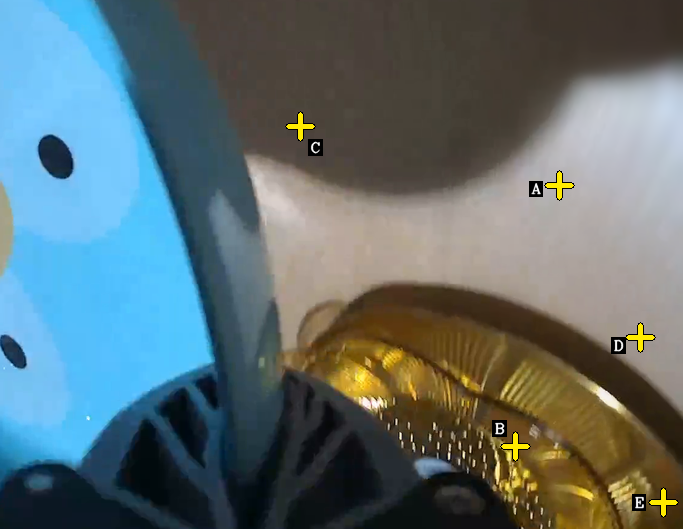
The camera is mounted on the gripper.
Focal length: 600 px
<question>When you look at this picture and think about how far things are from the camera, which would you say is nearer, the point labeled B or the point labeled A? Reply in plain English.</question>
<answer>The point labeled A, by the look of it.</answer>
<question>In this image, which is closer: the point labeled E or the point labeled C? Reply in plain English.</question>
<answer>Closer: the point labeled E</answer>
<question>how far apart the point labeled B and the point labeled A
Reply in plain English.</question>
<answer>They're about 11.5 centimetres apart.</answer>
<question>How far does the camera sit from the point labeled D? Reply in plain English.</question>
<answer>About 22.0 centimetres from the camera.</answer>
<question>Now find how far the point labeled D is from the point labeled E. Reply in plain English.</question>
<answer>About 6.5 centimetres, straight-line.</answer>
